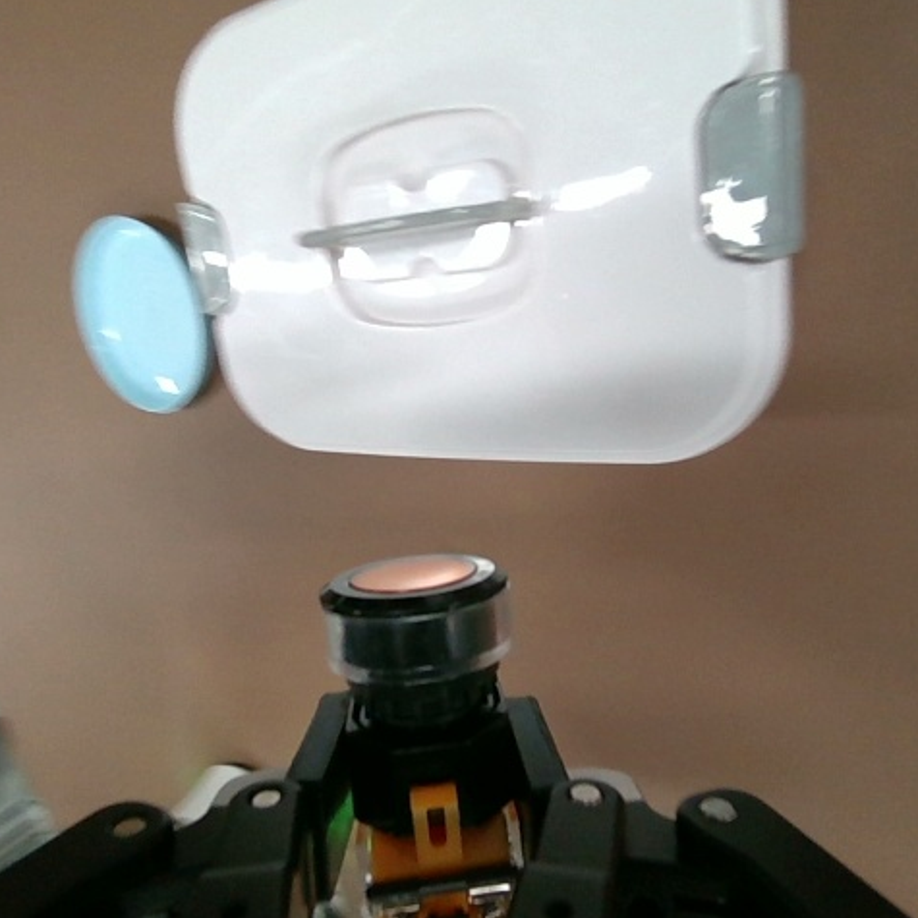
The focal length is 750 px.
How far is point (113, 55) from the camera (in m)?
0.66
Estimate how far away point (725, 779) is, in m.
0.55
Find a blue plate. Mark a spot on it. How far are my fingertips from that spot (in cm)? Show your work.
Where the fingertips would meet: pixel (432, 733), depth ≈ 16.4 cm
Blue plate: pixel (136, 294), depth ≈ 72.1 cm
Ahead = object depth - fingertip depth = 72.1 - 16.4 = 55.7 cm
Right of the fingertips ≈ -32.4 cm
Down from the fingertips ≈ -22.1 cm
Distance = sqrt(ahead^2 + right^2 + down^2) = sqrt(55.7^2 + (-32.4)^2 + (-22.1)^2) = 68.1 cm
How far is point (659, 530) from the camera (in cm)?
51.6
